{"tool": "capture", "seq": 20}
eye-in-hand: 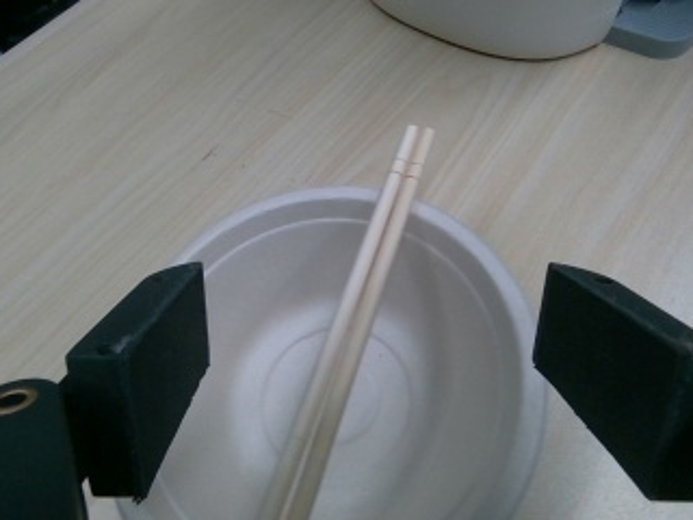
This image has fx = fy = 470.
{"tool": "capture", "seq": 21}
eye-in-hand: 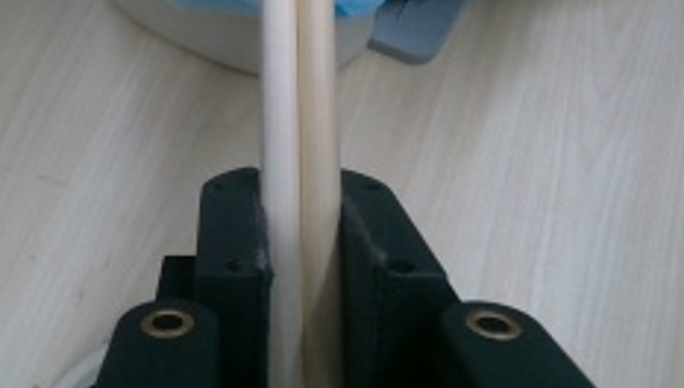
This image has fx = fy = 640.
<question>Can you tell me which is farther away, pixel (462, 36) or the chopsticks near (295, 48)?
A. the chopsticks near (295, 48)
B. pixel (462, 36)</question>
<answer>B</answer>
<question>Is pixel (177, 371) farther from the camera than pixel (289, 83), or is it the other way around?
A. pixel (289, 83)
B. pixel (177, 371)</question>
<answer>A</answer>
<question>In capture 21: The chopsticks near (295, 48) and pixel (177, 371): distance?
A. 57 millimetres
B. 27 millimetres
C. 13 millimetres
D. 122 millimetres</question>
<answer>A</answer>
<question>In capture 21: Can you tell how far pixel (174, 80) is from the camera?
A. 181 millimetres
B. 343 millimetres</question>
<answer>B</answer>
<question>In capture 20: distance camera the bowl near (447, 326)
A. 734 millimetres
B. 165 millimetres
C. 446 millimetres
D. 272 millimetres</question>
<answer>B</answer>
